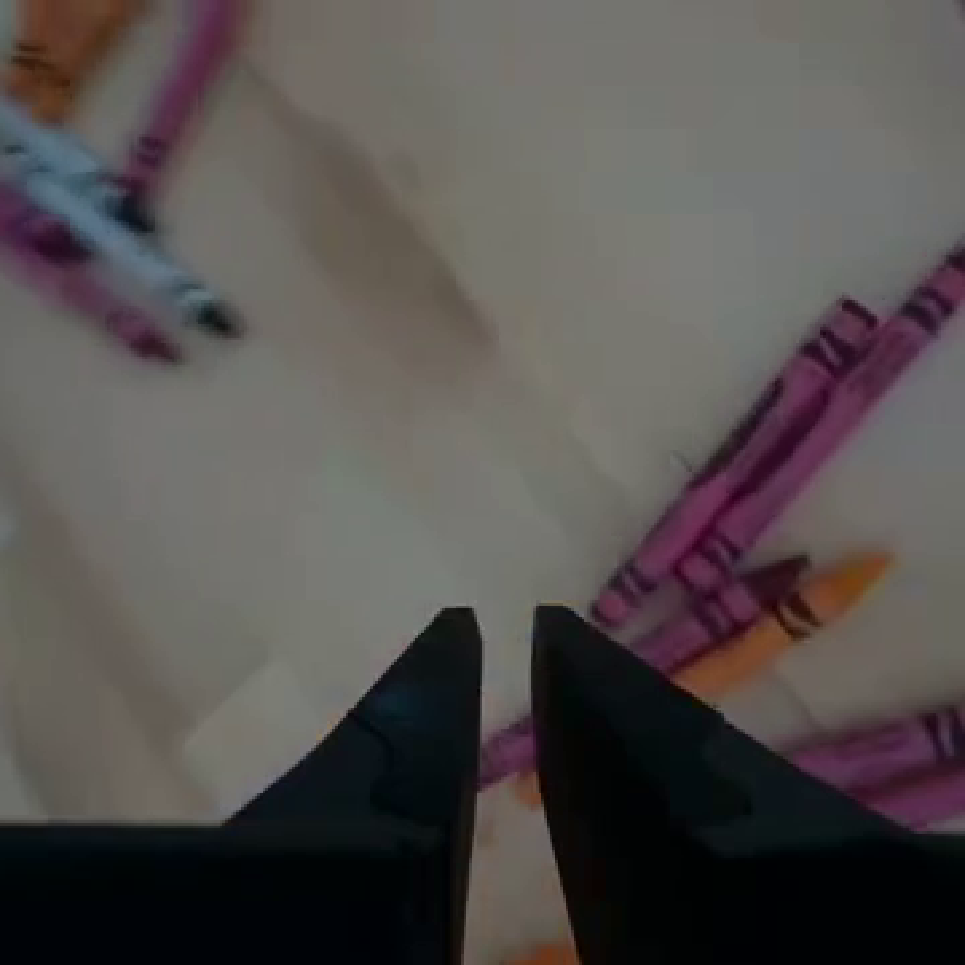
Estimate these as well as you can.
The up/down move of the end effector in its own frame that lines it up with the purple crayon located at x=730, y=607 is 3.2 cm down.
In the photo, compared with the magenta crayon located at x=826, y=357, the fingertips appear lower.
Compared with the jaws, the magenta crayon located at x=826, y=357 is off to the right.
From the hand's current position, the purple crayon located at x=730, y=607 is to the right.
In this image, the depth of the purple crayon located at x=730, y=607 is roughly 18.3 cm.
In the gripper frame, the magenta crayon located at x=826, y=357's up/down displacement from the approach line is 1.8 cm up.
